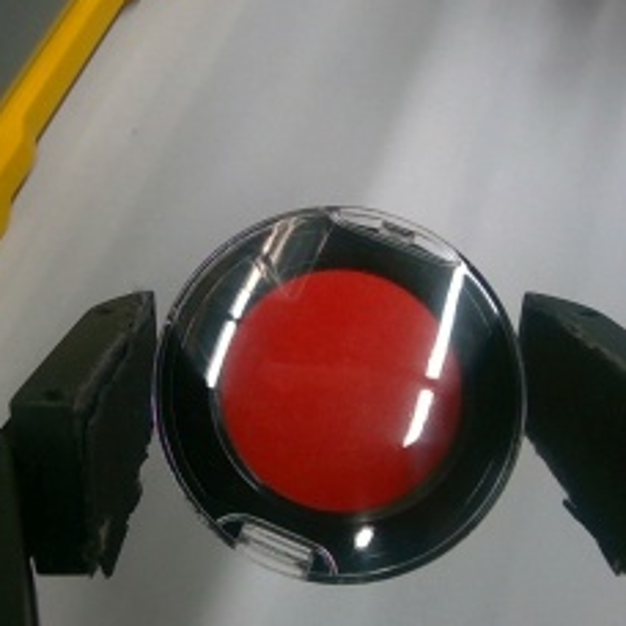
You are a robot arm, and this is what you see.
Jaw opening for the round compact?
5.3 centimeters, roughly.
